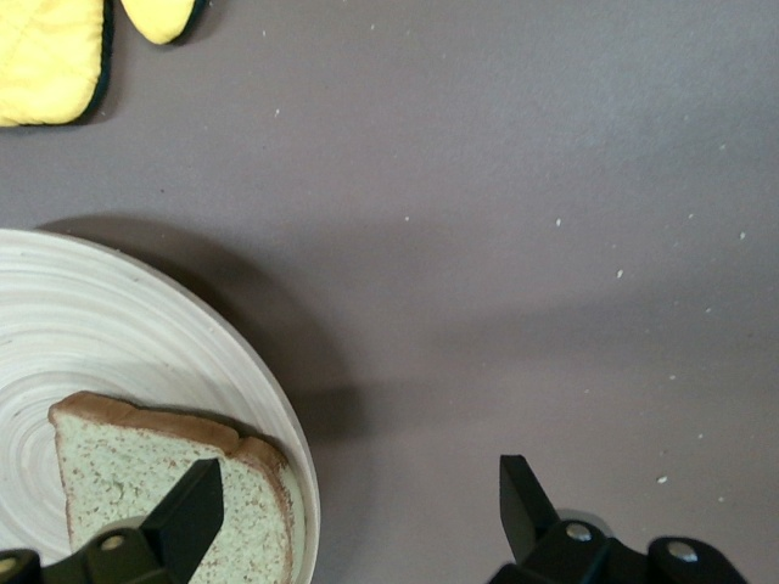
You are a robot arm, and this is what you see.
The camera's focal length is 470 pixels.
(1) Nudging the bread at <123, 455> sideways with fingers on its right side in the camera's view: away from the gripper or toward the gripper?
Solution: away from the gripper
(2) If the bread at <123, 455> slid a bit leftward in the camera's view, would the room between it and the gripper become smaller or larger?
Solution: larger
(3) To move the plate at <93, 321> farther from the middle of the picture, which way would it have to go, left or right?
Solution: left
